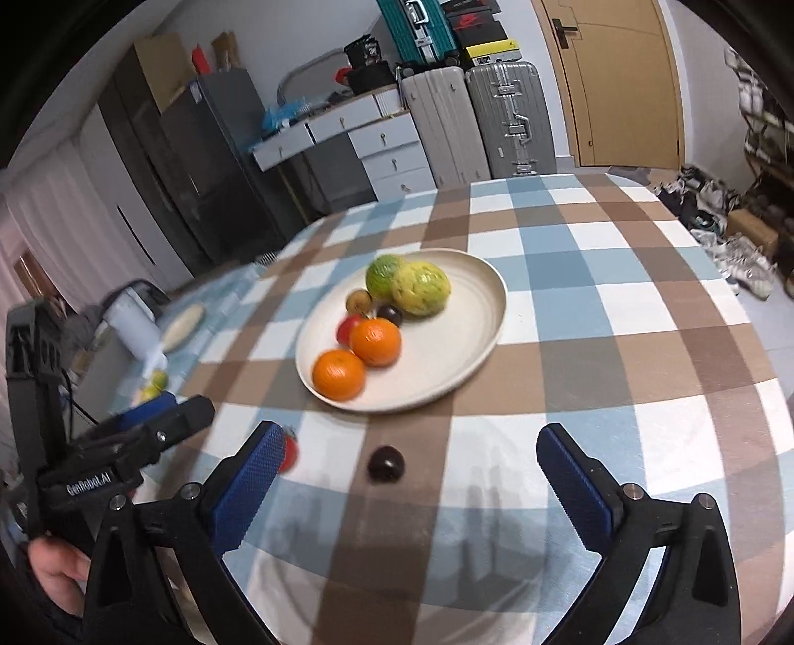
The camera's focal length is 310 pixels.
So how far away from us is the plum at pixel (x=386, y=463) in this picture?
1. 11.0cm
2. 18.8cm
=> 2. 18.8cm
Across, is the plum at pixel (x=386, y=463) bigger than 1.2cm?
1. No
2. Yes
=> 2. Yes
